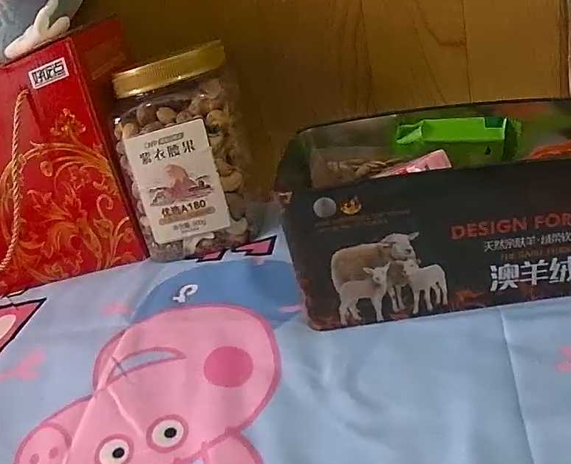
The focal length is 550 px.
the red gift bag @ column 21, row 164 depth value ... 0.419 metres
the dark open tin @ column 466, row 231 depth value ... 0.267 metres
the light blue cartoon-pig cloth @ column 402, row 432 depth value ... 0.226 metres
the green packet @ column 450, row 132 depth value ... 0.333 metres
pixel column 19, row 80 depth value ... 0.386 metres
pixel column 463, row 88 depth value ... 0.488 metres
